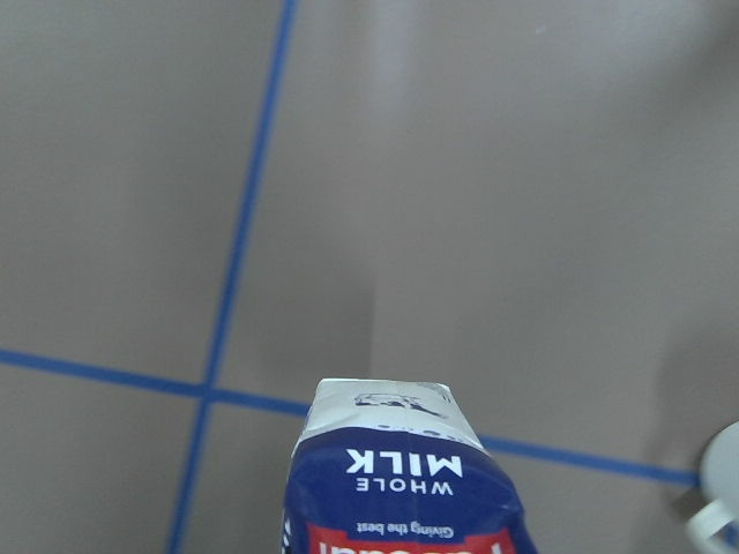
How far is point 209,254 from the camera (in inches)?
15.65

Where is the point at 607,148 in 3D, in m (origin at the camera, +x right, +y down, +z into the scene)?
(0.179, -0.099, 0.403)

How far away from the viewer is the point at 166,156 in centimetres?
40.0

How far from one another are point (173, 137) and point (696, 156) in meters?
0.393

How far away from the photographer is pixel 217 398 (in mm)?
394

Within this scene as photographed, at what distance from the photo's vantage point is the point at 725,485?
39.2cm

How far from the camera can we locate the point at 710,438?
0.397 m

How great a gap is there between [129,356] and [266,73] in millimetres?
233

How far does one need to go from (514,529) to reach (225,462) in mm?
274

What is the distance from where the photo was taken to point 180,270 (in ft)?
1.303

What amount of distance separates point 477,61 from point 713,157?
0.192 meters

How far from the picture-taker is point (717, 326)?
40.0 centimetres

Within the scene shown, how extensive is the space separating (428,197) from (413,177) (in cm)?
1.9

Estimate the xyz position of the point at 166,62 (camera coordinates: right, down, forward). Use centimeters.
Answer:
(-15.2, -16.3, 40.3)

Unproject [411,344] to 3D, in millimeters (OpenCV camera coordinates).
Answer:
(31, 48, 397)

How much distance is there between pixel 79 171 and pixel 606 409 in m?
0.429

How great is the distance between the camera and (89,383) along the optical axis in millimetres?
394

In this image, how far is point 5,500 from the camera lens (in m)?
0.390
